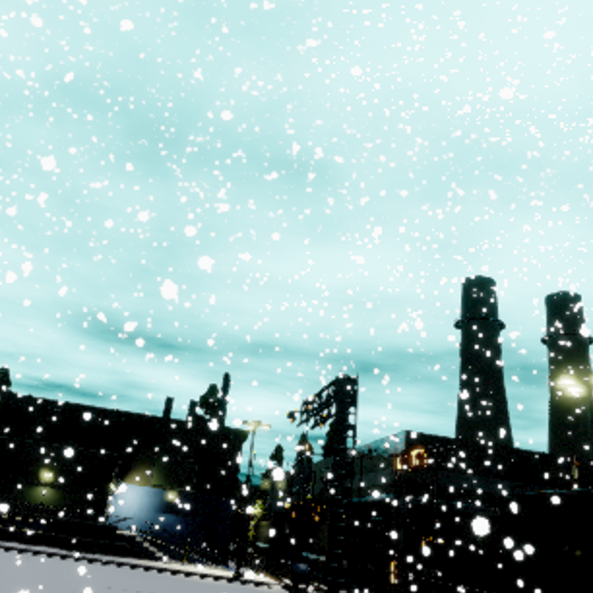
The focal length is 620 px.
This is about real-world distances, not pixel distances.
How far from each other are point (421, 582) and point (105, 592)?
2898cm

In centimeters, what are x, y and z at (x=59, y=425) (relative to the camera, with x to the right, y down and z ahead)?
(-2067, 1087, 5330)

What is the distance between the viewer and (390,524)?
49421mm

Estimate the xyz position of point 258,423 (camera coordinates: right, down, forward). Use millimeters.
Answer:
(-3001, 8944, 45966)

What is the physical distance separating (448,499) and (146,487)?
2447 centimetres

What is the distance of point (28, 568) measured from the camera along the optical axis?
29.1 metres

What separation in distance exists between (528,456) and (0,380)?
2386 inches

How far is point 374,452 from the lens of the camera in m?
54.6

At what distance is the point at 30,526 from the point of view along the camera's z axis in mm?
41926

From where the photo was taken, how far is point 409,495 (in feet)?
155

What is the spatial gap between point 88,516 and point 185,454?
11.9 m

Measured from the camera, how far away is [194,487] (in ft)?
179

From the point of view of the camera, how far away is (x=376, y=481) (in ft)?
177

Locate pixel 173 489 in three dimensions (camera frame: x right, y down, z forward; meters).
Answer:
(-10.78, 16.12, 54.09)

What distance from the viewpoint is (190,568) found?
4159 cm

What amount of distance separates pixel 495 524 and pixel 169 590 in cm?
2637

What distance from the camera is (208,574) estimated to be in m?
39.1
